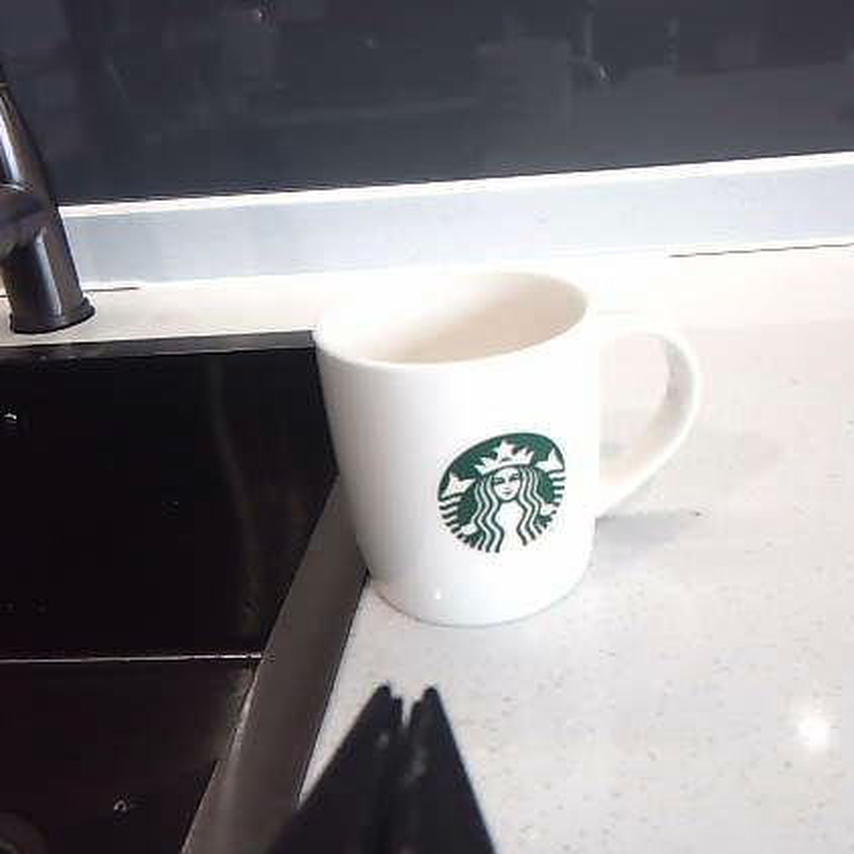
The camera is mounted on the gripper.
The faucet at (x=3, y=225) and the mug at (x=460, y=377) sit about 14.8 inches from each other.
Seen from the camera, the mug at (x=460, y=377) lies at a depth of 9.5 inches.
The real-world width of the mug at (x=460, y=377) is close to 4.7 inches.
